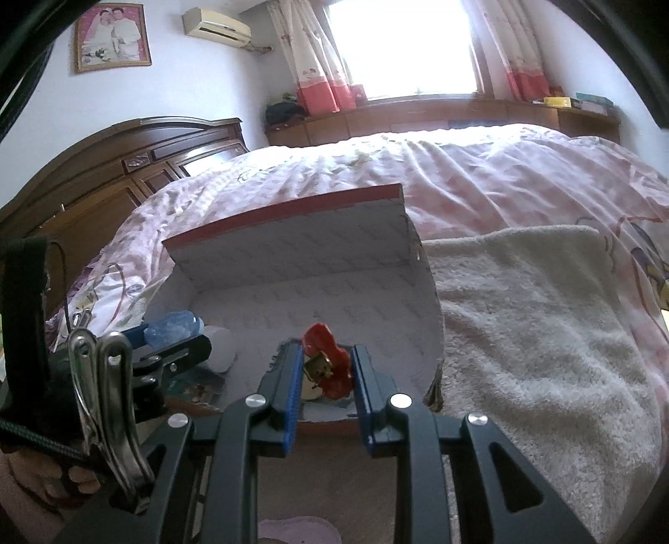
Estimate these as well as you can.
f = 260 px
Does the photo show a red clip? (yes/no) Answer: Yes.
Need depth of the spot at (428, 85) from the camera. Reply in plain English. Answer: 186.4 cm from the camera.
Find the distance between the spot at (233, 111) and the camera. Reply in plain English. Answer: The spot at (233, 111) sits about 164.1 cm away.
